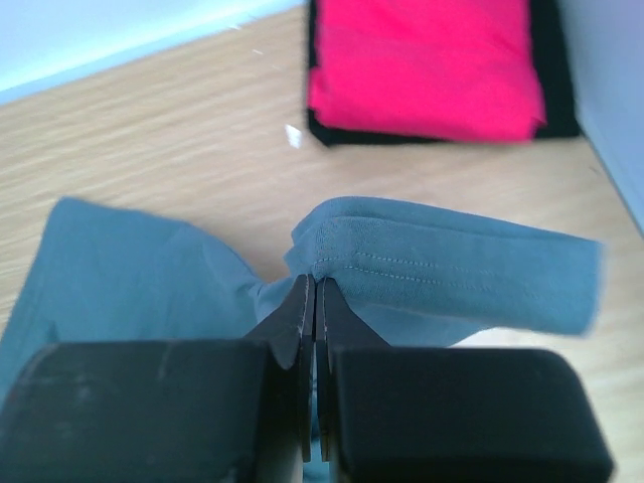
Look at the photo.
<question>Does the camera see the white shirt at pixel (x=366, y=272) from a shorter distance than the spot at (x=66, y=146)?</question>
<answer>I can't tell, because I don't see any white shirt.</answer>
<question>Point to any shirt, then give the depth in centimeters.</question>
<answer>(x=453, y=272), 15.9 cm</answer>
